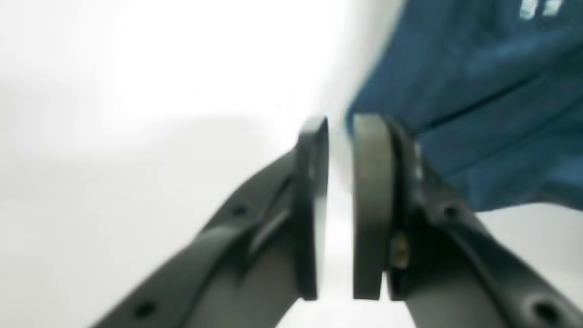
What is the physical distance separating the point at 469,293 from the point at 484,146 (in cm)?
11.3

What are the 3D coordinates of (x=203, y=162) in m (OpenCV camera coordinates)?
(-0.035, -0.001, 0.184)

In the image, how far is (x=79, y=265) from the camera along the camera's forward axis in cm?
20.5

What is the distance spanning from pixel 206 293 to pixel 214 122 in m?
0.12

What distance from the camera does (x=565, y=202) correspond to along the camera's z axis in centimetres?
16.2

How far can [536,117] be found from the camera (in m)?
0.16

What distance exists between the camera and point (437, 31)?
15.6 centimetres

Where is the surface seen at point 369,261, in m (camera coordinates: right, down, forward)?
(0.017, 0.021, 0.092)

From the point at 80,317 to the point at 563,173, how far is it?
0.22 m

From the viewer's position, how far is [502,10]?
0.15 m

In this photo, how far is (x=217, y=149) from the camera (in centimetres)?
18.2

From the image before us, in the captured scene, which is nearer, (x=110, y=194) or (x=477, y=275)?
(x=477, y=275)

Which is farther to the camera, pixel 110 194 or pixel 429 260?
pixel 110 194

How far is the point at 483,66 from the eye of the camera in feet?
0.50

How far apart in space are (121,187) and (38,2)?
79mm

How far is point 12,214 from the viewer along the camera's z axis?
20.6 cm

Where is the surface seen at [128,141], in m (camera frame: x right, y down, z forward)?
(-0.066, -0.009, 0.189)

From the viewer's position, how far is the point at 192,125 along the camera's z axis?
0.598 ft

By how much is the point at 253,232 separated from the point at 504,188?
0.13 m

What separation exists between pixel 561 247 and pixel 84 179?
206mm

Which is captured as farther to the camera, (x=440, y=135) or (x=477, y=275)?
(x=440, y=135)
